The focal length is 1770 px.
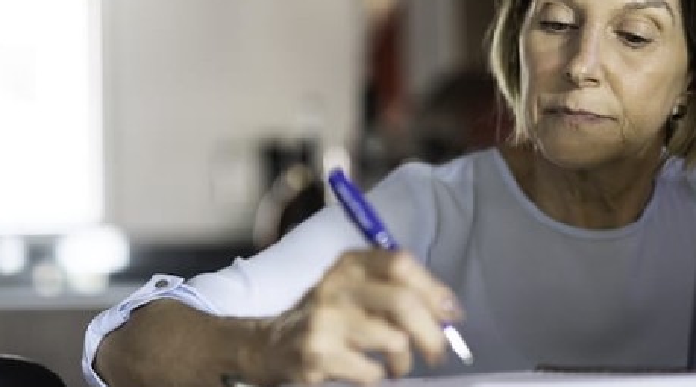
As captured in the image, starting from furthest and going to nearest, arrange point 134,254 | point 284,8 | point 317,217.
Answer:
point 284,8, point 134,254, point 317,217

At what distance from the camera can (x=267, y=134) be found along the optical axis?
993cm

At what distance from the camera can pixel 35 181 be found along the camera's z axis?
9.73m

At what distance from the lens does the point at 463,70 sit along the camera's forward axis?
628cm

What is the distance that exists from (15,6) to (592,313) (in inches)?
329

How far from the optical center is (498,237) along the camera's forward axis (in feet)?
5.62

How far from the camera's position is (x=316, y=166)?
31.9ft

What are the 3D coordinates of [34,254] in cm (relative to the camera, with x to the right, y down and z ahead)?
(-127, 25, 723)

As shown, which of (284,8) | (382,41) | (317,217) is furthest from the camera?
(284,8)

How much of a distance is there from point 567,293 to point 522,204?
0.33 ft

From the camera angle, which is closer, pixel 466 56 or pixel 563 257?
pixel 563 257

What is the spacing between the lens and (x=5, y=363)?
5.51 ft

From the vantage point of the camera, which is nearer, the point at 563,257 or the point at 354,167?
the point at 563,257

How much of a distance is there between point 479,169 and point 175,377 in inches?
20.6

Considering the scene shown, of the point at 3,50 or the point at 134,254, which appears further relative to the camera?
the point at 3,50

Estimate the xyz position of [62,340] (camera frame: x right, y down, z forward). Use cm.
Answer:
(-51, 26, 316)

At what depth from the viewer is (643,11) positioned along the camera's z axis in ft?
5.26

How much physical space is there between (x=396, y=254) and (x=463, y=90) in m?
4.50

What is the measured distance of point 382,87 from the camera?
27.5 ft

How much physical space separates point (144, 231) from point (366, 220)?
867 cm

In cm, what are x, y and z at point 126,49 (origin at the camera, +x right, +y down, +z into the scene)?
(-121, -79, 970)

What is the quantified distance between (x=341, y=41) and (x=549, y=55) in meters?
8.47

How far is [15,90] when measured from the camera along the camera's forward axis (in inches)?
381
